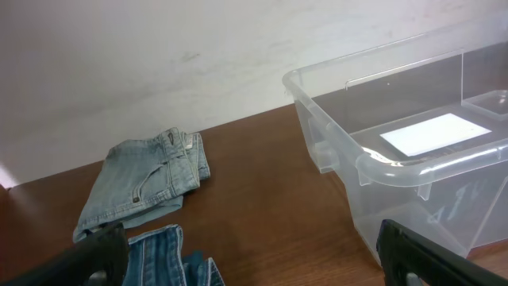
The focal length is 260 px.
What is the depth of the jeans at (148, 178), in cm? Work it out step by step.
Real size: about 19.7 cm
Endpoints: (90, 194), (206, 163)
Size in the image = sqrt((206 - 90)^2 + (194 - 163)^2) = 120 px
Distance = focal length * real size / size in the image = 260 * 19.7 / 120 = 42.7 cm
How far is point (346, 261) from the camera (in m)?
0.258
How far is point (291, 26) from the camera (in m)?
0.558
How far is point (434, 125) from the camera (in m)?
0.404
